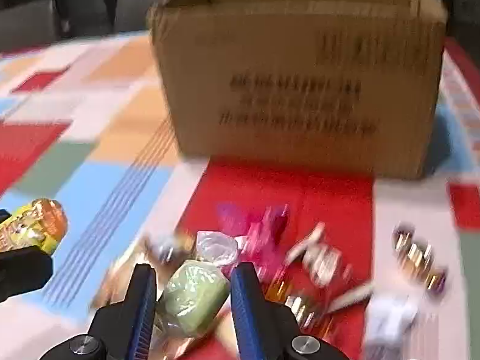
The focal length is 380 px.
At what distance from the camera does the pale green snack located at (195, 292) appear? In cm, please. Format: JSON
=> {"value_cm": 11.8}
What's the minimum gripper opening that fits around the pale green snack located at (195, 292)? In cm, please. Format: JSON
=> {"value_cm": 2.0}
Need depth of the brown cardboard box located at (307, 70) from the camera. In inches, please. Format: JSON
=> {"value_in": 10.3}
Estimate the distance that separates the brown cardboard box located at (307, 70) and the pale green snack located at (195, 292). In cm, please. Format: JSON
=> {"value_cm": 20.1}
